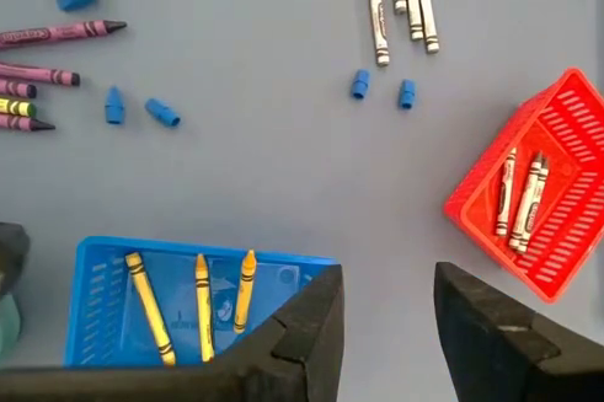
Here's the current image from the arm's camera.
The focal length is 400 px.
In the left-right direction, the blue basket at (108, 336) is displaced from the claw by 17.1 centimeters left.
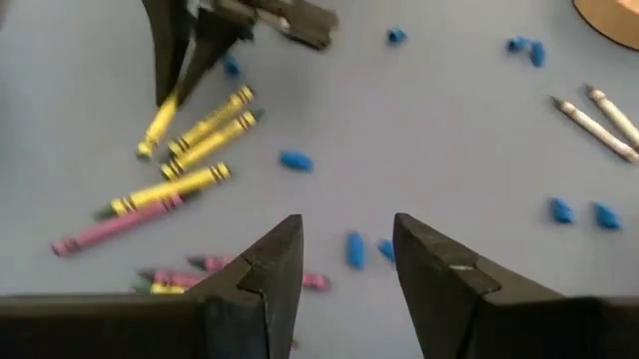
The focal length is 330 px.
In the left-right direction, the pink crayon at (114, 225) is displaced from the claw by 14.6 centimeters left.
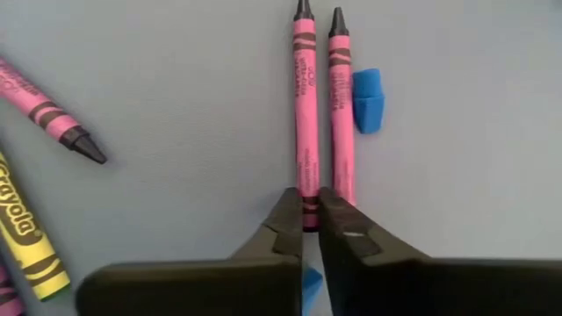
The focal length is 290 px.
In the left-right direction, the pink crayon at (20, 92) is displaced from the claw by 8.1 centimeters left.
